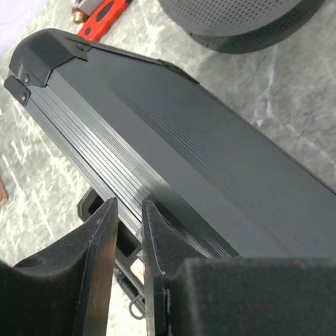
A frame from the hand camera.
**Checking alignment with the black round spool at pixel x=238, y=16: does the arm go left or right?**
right

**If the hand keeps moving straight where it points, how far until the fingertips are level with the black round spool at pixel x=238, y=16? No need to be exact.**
24 centimeters from the fingertips.

